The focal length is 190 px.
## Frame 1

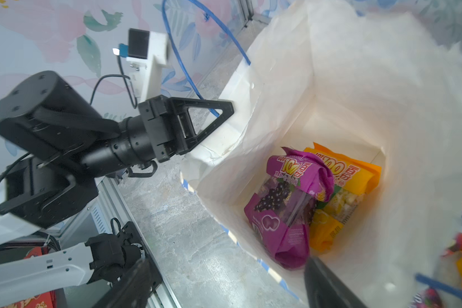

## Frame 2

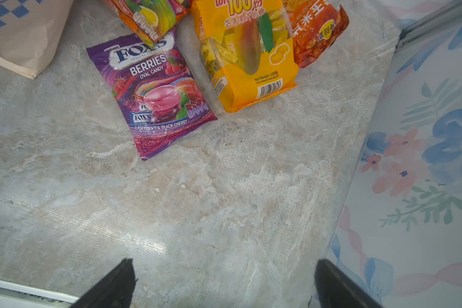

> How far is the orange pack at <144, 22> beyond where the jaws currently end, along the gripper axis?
About 26.7 centimetres.
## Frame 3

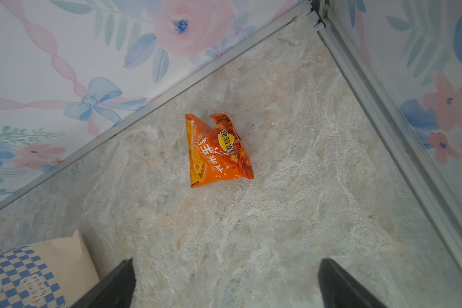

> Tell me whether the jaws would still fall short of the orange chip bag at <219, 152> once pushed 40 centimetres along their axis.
No.
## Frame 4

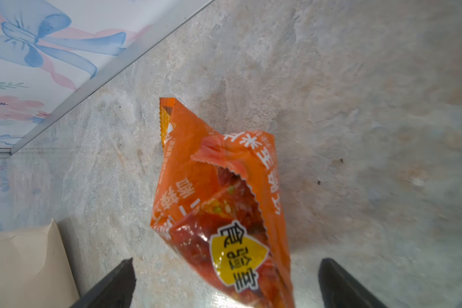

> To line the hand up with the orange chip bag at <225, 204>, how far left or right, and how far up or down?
0.2 centimetres right / 3.8 centimetres up.
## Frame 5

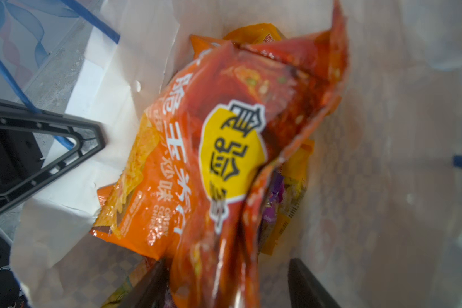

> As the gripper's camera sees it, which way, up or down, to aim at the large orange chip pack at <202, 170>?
Up.
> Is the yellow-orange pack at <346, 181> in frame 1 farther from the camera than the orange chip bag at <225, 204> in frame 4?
Yes.
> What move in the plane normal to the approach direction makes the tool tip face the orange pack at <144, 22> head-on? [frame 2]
11.0 centimetres left / 13.7 centimetres up.
